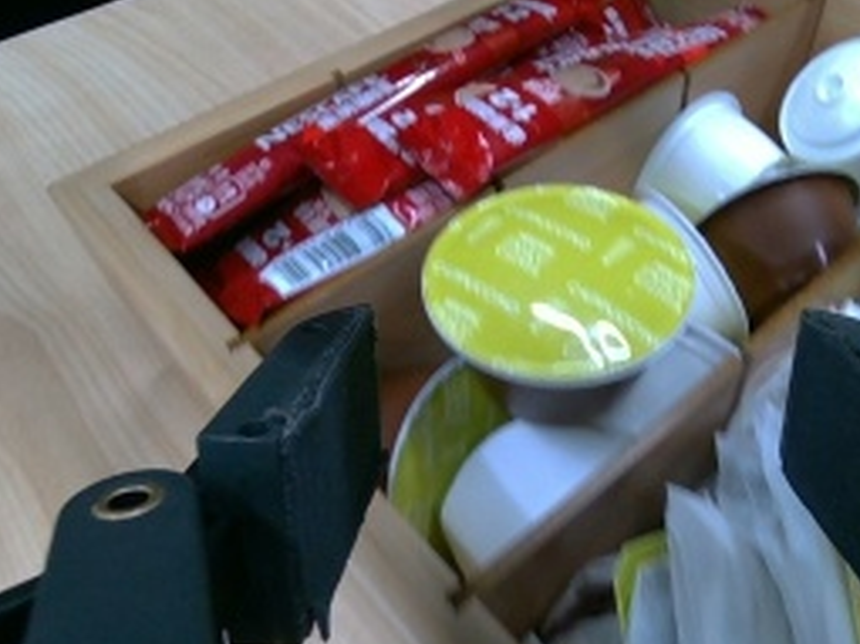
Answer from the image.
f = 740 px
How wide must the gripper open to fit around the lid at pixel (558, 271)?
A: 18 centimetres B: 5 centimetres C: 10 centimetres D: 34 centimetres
B
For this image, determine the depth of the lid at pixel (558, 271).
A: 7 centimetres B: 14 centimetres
B
